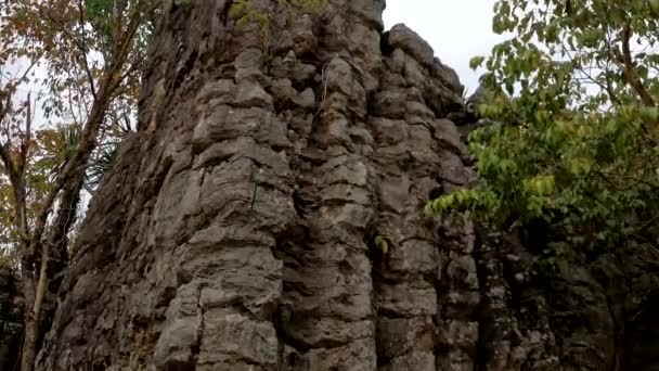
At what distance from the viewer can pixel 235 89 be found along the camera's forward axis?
309 inches

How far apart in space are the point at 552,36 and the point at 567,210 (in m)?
2.44

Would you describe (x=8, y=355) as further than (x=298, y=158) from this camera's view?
Yes

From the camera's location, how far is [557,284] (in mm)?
8773

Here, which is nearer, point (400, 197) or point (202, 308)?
point (202, 308)

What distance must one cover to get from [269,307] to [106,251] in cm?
414

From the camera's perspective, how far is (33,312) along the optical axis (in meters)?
9.72

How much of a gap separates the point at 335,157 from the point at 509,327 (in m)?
2.84

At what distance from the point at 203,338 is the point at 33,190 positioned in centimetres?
892

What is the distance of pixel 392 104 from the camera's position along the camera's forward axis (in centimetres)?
938

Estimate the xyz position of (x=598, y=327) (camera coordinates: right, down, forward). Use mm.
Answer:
(3304, 1735, 8492)

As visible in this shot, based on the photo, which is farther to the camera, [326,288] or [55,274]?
[55,274]

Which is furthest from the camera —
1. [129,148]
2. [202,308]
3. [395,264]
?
[129,148]

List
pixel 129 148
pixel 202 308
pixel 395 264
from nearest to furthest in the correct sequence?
pixel 202 308
pixel 395 264
pixel 129 148

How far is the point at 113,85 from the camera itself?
12.2m

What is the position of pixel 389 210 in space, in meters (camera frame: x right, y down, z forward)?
(0.70, 0.30, 8.09)

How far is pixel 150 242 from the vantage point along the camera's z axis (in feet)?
24.9

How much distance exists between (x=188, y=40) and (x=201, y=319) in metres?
5.62

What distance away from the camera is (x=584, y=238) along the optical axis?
361 inches

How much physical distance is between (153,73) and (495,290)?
667 centimetres

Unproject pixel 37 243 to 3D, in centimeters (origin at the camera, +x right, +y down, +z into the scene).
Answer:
(-428, 85, 1014)

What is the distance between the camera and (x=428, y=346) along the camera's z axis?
7168 millimetres

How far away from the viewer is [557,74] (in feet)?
23.1
